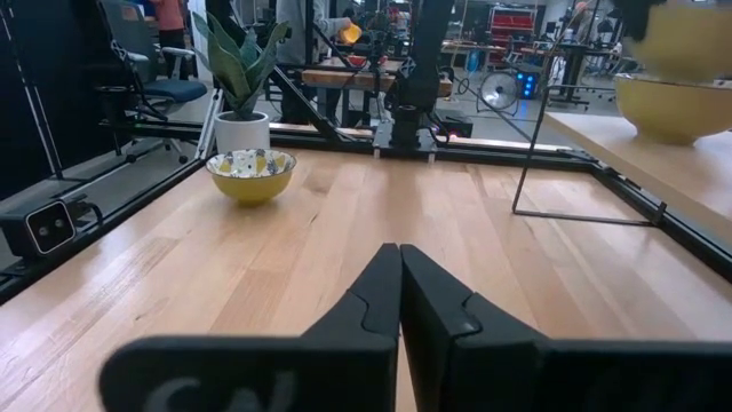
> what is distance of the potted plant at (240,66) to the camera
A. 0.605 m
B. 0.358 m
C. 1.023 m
A. 0.605 m
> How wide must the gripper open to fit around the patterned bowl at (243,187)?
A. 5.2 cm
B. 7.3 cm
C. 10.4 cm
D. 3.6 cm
C. 10.4 cm
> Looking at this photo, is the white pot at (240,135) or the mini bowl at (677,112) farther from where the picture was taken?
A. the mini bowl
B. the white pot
B. the white pot
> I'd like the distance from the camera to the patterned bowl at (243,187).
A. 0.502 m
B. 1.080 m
A. 0.502 m
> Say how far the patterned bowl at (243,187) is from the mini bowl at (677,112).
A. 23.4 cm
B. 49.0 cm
B. 49.0 cm
